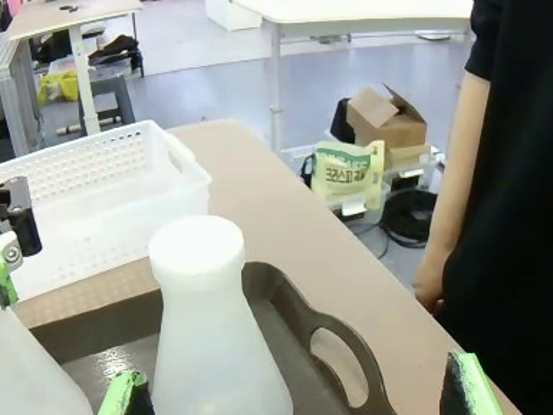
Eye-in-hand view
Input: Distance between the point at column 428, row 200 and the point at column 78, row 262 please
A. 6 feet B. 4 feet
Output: A.
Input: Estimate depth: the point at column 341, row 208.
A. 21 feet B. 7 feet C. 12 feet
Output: B.
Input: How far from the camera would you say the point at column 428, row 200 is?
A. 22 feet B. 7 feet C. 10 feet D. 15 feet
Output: B.
